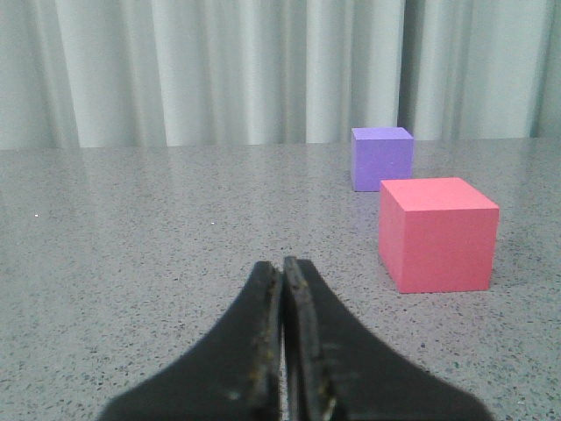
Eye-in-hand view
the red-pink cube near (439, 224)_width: 0.082 m
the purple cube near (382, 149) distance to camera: 0.460 m
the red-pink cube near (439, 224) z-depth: 0.272 m
